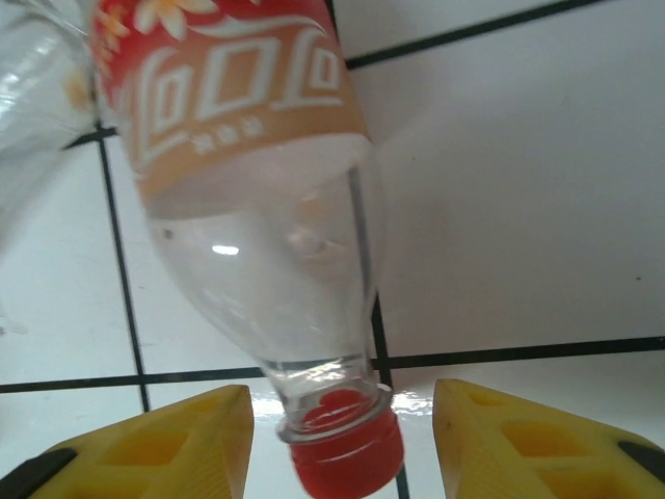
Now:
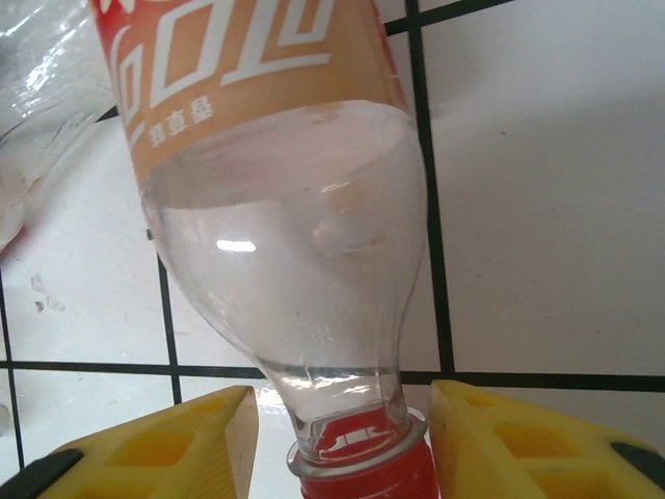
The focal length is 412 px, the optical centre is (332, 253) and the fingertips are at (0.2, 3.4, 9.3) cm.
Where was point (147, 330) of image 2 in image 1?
[112, 344]
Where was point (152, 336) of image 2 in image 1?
[117, 350]
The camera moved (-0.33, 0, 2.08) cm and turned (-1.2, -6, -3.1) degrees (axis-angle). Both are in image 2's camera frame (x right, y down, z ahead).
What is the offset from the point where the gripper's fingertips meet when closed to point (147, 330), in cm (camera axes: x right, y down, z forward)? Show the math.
In image 1: (112, 344)
Lens distortion: small
Without the rotation = (112, 344) rotated by (1.2, 6, 3.1) degrees = (161, 321)
Shift in x = 161 - 147 = 14 px
Pixels from centre = 161 - 332 = -171 px
Depth = (focal length · move right - pixels from centre · move ahead) / shift = (412 · (-0.33) - (-171) · 2.08) / 14 = (-135.96 - (-355.68)) / 14 = 219.72 / 14 = 15.7 cm
Right of the camera = (x - centre x) · depth / focal length = (147 - 332) · 15.7 / 412 = -7.0 cm
Down from the camera = (y - centre y) · depth / focal length = (330 - 253) · 15.7 / 412 = 2.9 cm
From the fingertips = (right, down, depth) - fingertips = (-7.0, 2.9, 15.7) - (0.2, 3.4, 9.3) = (-7.2, -0.5, 6.4) cm
Is that point where the fingertips would close? no
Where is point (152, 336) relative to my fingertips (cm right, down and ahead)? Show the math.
In image 1: (117, 350)
Lens distortion: small, but the parallax is too slight for a reliable depth
Estimated depth ≈ 15.5 cm
Right of the camera = (x - centre x) · depth / focal length = (152 - 332) · 15.5 / 412 = -6.8 cm
Down from the camera = (y - centre y) · depth / focal length = (336 - 253) · 15.5 / 412 = 3.1 cm
From the fingertips = (right, down, depth) - fingertips = (-6.8, 3.1, 15.5) - (0.2, 3.4, 9.3) = (-7.0, -0.3, 6.2) cm
Is that point where the fingertips would close? no
